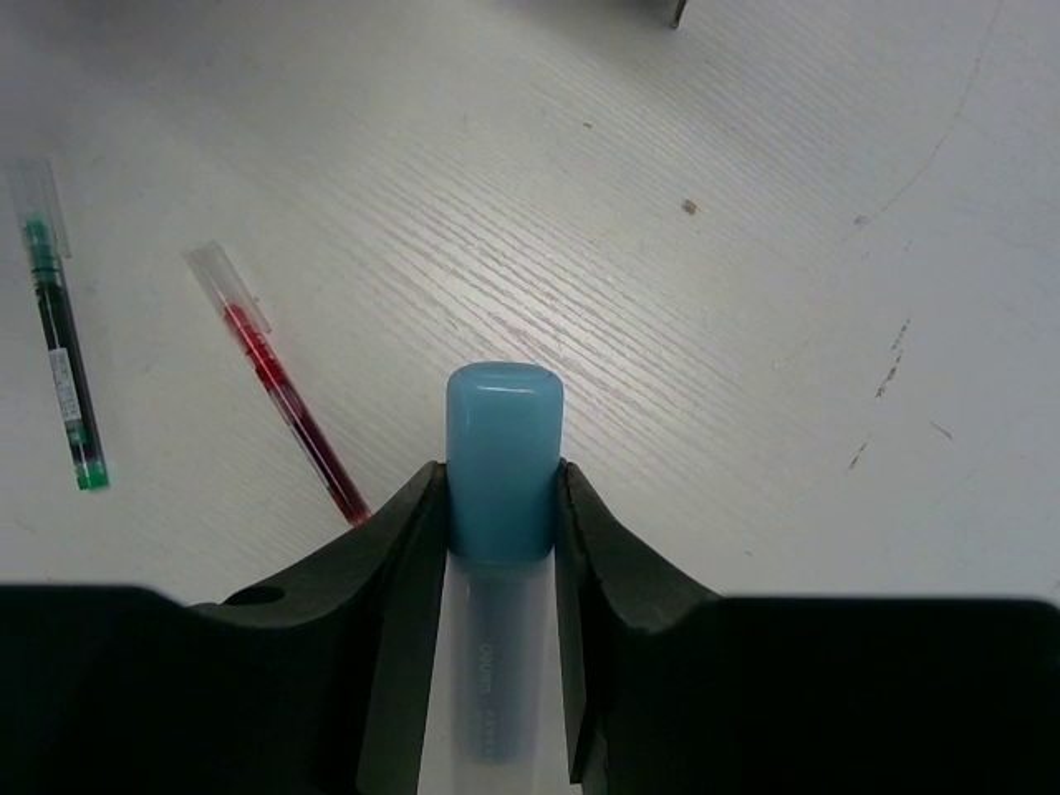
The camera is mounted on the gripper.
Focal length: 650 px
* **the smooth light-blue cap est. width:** 2.3 cm
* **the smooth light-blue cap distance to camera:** 13.0 cm
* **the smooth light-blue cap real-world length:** 4.2 cm
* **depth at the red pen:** 27.1 cm
